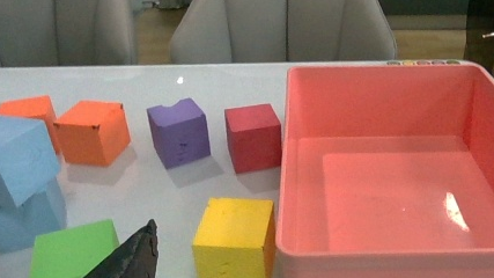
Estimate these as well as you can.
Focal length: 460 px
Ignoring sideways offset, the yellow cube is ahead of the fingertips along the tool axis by 7.9 inches.
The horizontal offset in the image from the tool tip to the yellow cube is 2.2 inches left.
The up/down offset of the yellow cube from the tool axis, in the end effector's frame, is 8.0 inches down.
